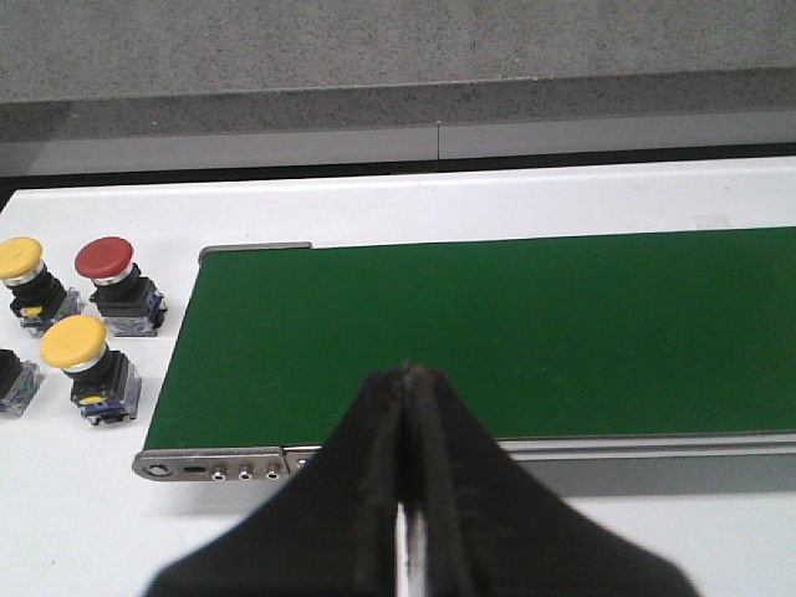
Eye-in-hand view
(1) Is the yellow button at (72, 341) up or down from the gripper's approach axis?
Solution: down
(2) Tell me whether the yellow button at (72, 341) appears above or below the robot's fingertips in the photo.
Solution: above
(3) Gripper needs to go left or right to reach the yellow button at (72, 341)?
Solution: left
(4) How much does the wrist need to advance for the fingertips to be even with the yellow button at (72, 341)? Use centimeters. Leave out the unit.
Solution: 23.7
